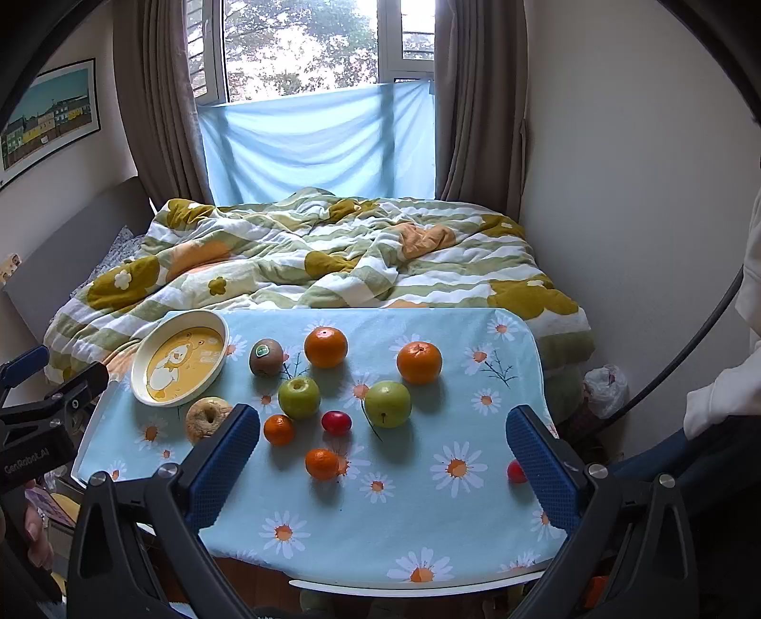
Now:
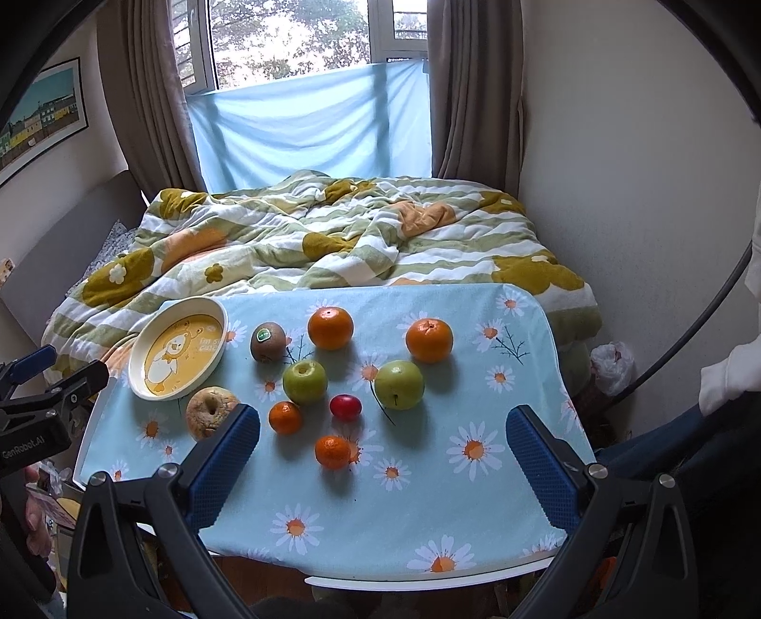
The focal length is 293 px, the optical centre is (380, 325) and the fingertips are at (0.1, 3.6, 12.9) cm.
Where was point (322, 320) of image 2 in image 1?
[318, 339]
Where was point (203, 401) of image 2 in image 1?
[202, 409]
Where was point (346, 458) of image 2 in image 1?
[334, 470]
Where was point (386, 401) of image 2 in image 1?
[375, 418]
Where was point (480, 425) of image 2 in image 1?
[464, 445]
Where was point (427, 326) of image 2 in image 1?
[417, 349]
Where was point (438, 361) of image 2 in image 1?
[426, 383]
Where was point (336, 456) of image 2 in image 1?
[325, 468]
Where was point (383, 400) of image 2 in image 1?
[372, 418]
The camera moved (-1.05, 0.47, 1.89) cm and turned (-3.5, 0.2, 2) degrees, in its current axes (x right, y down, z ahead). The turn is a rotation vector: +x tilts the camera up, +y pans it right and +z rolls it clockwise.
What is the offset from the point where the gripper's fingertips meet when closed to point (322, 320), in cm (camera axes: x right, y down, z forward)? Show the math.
Match in image 1: (318, 339)
Lens distortion: small
Without the rotation = (318, 339) rotated by (3.5, -0.2, -2) degrees = (317, 323)
Disparity in x = 317 − 322 = -5 px, too small to triangulate
Depth ≈ 35.7 cm
Right of the camera ≈ -7.2 cm
Down from the camera ≈ -0.7 cm
From the fingertips = (right, down, depth) − fingertips = (-7.2, -0.7, 35.7) − (0.1, 3.6, 12.9) = (-7.3, -4.3, 22.8) cm
If I closed now, would that point be between the fingertips? no
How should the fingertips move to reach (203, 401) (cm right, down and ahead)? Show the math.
Match in image 1: (202, 409)
Lens distortion: too large to triangulate
Depth ≈ 26.8 cm
Right of the camera ≈ -19.3 cm
Down from the camera ≈ 8.2 cm
From the fingertips = (right, down, depth) − fingertips = (-19.3, 8.2, 26.8) − (0.1, 3.6, 12.9) = (-19.4, 4.6, 13.9) cm
If I closed now, would that point be between the fingertips? no
